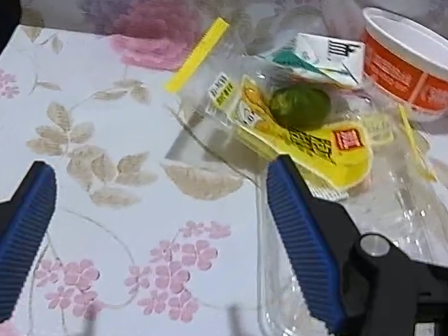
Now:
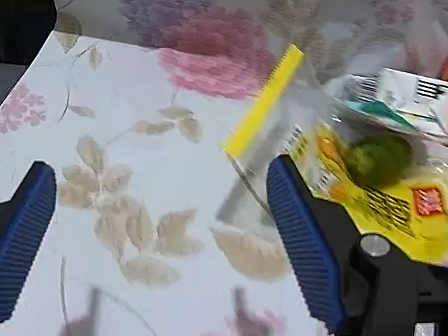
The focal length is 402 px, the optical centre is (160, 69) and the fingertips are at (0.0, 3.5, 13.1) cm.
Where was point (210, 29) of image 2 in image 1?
[153, 15]
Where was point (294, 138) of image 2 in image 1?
[220, 82]
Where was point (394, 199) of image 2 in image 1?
[317, 138]
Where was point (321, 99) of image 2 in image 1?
[247, 62]
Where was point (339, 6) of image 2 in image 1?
out of view
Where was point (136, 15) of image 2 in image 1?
[90, 7]
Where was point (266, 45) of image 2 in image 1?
[201, 26]
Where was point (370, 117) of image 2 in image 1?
[286, 69]
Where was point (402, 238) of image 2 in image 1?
[325, 166]
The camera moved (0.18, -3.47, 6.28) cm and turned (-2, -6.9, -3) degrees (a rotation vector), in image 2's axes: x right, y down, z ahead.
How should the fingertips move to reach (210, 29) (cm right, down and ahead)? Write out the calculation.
In image 1: (153, 15)
Lens distortion: small
With the camera's turn undone = (153, 15) rotated by (2, 6.9, 3) degrees = (205, 1)
Disparity in y = 1 - 29 = -28 px
Pixels from centre = 1 - 69 = -68 px
Depth = (focal length * move down - pixels from centre * move ahead) / disparity = (402 * (-3.47) - (-68) * 6.28) / (-28) = (-1394.94 - (-427.04)) / (-28) = -967.9 / (-28) = 34.6 cm
Right of the camera = (x - centre x) * depth / focal length = (210 - 160) * 34.6 / 402 = 4.3 cm
Down from the camera = (y - centre y) * depth / focal length = (29 - 69) * 34.6 / 402 = -3.4 cm
From the fingertips = (right, down, depth) - fingertips = (4.3, -3.4, 34.6) - (0.0, 3.5, 13.1) = (4.3, -6.9, 21.5) cm
Would the fingertips close on that exact spot? no
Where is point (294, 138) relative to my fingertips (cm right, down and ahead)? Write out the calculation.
In image 1: (220, 82)
Lens distortion: small
With the camera's turn undone = (220, 82) rotated by (2, 6.9, 3) degrees = (270, 73)
Disparity in y = 73 - 138 = -65 px
Pixels from centre = 73 - 69 = 4 px
Depth = (focal length * move down - pixels from centre * move ahead) / disparity = (402 * (-3.47) - 4 * 6.28) / (-65) = (-1394.94 - 25.12) / (-65) = -1420.06 / (-65) = 21.8 cm
Right of the camera ≈ 7.6 cm
Down from the camera ≈ 3.9 cm
From the fingertips = (right, down, depth) - fingertips = (7.6, 3.9, 21.8) - (0.0, 3.5, 13.1) = (7.6, 0.4, 8.7) cm
Would the fingertips close on that exact spot? no
